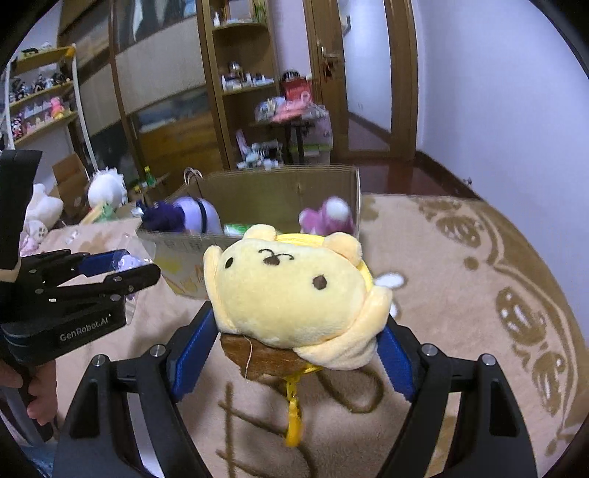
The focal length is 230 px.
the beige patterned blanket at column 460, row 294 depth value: 212 mm
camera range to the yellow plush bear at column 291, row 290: 93 mm
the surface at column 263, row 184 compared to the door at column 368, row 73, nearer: the surface at column 263, row 184
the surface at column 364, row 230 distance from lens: 336 mm
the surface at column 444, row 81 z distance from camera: 1072 mm
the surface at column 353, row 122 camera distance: 1711 mm
